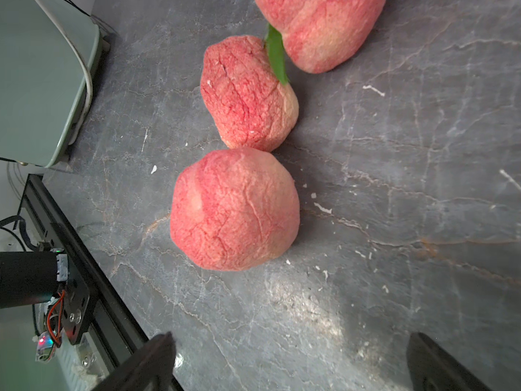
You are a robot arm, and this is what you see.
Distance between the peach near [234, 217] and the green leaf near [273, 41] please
9.5 centimetres or so.

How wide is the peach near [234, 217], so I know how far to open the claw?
Maybe 6.8 centimetres.

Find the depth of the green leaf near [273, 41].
It's 13.7 centimetres away.

